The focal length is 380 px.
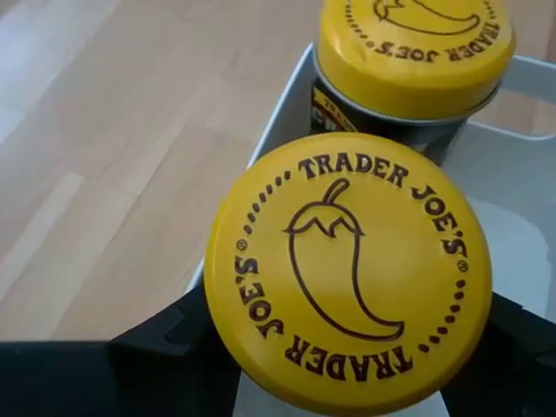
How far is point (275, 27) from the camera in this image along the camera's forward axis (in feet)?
0.829

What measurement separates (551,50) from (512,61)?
154mm

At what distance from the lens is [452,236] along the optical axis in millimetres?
60

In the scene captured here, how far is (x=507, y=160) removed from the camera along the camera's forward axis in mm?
161

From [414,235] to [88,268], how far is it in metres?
0.173

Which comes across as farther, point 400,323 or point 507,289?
point 507,289

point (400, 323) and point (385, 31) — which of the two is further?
point (385, 31)

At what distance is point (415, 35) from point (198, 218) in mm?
139

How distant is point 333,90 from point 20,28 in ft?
0.890

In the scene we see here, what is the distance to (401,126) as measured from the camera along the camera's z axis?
0.090m

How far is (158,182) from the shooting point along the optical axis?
0.674 ft

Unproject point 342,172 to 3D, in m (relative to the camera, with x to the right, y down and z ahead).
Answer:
(0.011, -0.006, 0.065)

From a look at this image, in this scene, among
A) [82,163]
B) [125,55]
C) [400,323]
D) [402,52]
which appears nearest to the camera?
[400,323]

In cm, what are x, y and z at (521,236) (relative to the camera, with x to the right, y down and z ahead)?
(12.0, 1.4, 18.0)

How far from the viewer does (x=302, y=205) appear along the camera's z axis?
6.3 centimetres

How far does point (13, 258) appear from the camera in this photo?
0.623ft

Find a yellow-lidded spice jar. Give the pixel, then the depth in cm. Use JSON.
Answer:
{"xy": [349, 272], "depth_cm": 5.9}

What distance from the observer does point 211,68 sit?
0.783ft
